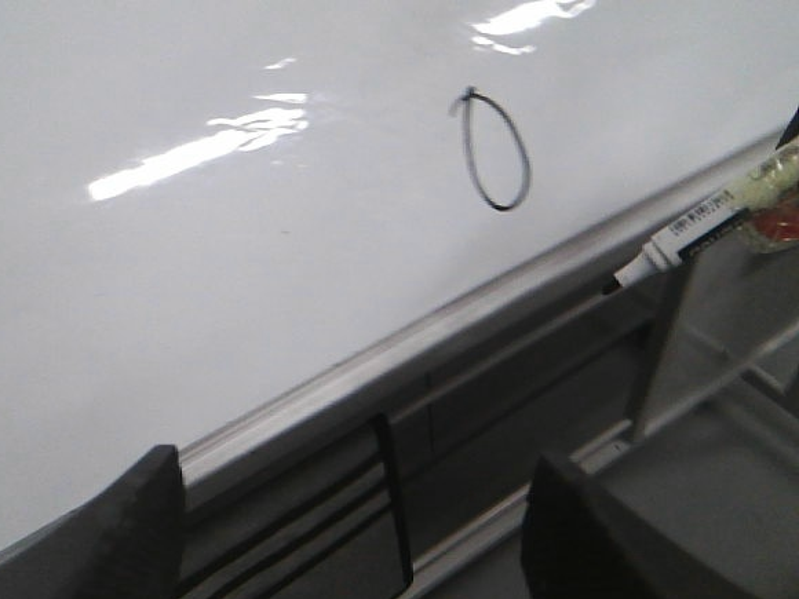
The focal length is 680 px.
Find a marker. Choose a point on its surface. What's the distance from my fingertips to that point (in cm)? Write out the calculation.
Where the fingertips would meet: at (356, 496), depth ≈ 11.6 cm
Marker: at (761, 189), depth ≈ 24.0 cm
Ahead = object depth − fingertip depth = 24.0 − 11.6 = 12.4 cm
Right of the fingertips ≈ 14.1 cm
Down from the fingertips ≈ -7.3 cm
Distance = √(ahead² + right² + down²) = √(12.4² + 14.1² + (-7.3)²) = 20.1 cm
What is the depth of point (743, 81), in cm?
42.9
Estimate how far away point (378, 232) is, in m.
0.349
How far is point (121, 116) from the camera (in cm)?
29.5
